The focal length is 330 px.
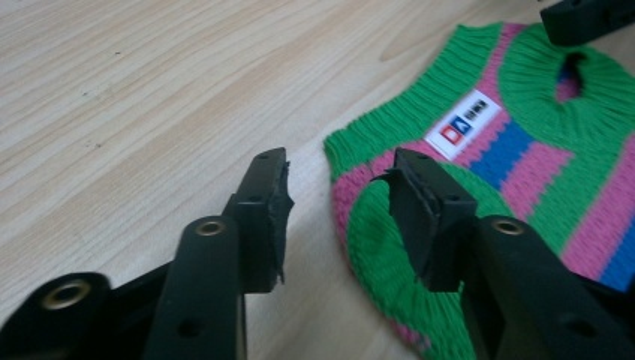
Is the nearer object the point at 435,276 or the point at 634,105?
the point at 435,276

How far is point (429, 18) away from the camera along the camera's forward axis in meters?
0.178

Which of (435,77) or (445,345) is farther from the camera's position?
(435,77)

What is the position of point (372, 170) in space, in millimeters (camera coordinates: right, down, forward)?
(23, -4, 134)

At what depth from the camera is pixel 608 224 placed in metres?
0.124

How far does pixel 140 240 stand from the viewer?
12.2cm

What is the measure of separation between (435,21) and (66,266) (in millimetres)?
205

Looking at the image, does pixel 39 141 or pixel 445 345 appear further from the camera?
pixel 39 141

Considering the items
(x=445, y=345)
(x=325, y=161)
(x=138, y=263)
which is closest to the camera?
(x=445, y=345)

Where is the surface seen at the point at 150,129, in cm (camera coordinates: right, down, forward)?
(-7.3, -2.2, 14.3)

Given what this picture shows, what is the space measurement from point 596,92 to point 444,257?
0.138m

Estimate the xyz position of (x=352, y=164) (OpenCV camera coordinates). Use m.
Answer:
(0.015, -0.006, 0.136)

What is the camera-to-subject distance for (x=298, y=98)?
0.500 feet

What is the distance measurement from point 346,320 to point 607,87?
0.522 feet

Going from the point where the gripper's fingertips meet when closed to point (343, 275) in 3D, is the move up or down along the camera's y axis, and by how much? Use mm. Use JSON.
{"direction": "down", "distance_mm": 29}

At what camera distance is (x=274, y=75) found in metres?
0.158

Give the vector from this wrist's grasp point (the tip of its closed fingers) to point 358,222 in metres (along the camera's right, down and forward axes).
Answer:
(0.006, 0.010, 0.012)

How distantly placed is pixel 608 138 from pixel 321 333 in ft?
0.483

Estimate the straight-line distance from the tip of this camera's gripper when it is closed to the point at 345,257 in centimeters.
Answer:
2.5

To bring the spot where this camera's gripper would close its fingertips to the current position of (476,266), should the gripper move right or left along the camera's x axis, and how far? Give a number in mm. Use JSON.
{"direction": "right", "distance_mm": 25}

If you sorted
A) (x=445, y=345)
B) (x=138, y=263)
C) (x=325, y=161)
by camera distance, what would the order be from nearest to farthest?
1. (x=445, y=345)
2. (x=138, y=263)
3. (x=325, y=161)

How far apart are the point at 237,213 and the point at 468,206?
54mm

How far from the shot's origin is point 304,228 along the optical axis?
4.97 inches

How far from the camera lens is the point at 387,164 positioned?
0.136 metres

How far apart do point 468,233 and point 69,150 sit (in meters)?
0.156

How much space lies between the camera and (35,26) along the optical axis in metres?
0.166

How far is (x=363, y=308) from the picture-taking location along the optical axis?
115 mm
